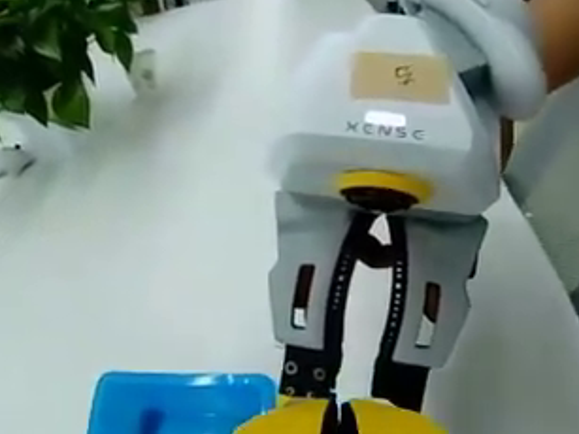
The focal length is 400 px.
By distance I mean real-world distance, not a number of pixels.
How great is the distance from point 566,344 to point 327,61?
279mm

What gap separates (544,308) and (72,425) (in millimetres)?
392

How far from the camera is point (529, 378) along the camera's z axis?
0.748 ft

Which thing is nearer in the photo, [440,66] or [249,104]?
[440,66]

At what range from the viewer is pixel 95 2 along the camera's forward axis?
1.505ft

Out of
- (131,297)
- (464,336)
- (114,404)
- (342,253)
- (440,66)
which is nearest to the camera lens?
(440,66)

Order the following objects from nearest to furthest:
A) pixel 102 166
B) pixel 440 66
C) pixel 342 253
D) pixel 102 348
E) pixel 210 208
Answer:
1. pixel 440 66
2. pixel 342 253
3. pixel 102 348
4. pixel 210 208
5. pixel 102 166

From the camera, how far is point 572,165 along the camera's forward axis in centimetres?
32.3

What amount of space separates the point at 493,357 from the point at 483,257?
0.327ft

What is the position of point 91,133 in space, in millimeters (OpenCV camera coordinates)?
(-361, -150, 647)

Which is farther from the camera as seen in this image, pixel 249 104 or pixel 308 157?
pixel 249 104

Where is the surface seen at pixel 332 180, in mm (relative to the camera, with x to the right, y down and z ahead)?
(12, -10, 110)

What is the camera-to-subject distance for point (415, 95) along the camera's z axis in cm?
9.3

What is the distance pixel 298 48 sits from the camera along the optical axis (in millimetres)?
798

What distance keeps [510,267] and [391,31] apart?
27.5 cm

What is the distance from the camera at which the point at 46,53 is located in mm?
387

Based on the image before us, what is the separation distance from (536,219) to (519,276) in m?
0.114

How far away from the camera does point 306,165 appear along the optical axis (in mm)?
107

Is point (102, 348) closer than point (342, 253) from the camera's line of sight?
No

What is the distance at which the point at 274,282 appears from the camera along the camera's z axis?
16.5 centimetres

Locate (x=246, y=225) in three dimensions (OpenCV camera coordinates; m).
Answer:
(-0.044, 0.008, 0.397)

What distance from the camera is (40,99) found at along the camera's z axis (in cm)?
44.5

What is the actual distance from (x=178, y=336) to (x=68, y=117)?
1.197 feet
